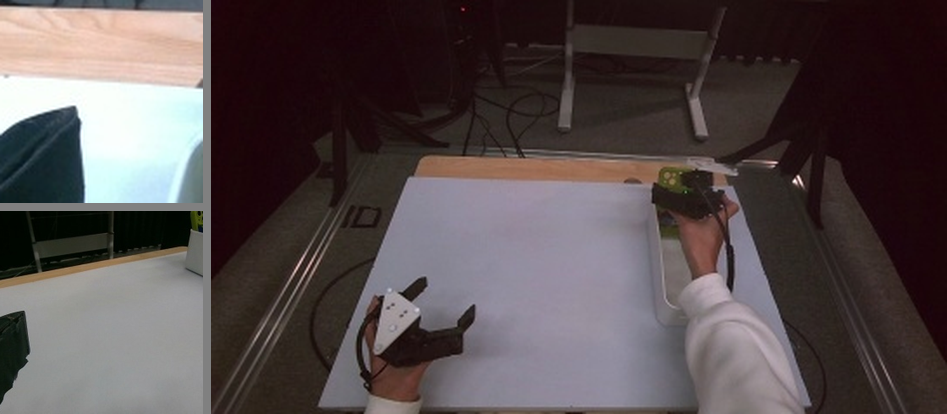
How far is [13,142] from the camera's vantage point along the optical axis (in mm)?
82

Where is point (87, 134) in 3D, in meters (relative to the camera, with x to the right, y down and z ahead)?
(-0.006, 0.020, 0.291)

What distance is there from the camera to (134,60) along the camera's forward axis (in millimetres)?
344

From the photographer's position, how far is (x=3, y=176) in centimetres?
7.4

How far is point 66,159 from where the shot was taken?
0.282 feet

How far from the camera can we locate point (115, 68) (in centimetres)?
34.2

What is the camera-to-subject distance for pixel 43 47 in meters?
0.380

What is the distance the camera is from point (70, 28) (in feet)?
1.291

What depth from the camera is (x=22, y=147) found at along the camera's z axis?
80mm

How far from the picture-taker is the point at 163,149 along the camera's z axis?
267 millimetres
